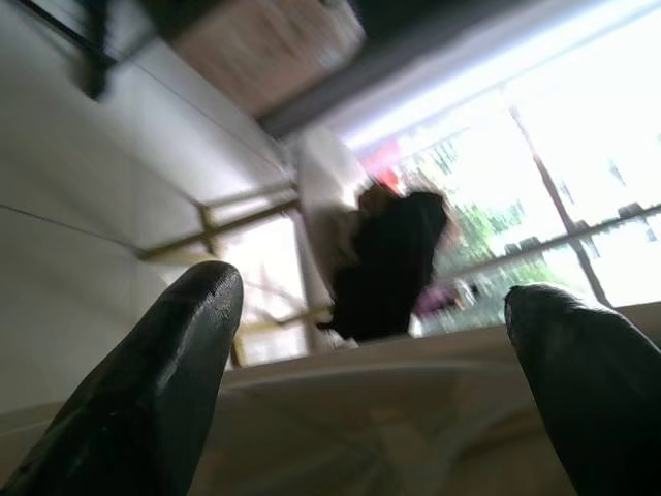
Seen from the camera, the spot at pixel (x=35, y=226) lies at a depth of 0.77 metres.
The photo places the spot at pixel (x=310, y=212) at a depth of 0.80 metres.
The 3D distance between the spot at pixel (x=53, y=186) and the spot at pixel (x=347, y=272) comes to 0.60 metres.
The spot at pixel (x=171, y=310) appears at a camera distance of 0.07 metres.
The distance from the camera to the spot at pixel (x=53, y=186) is 0.81 metres.
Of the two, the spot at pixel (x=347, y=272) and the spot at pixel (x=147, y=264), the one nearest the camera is the spot at pixel (x=347, y=272).
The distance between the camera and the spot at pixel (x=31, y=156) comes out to 0.79 metres.
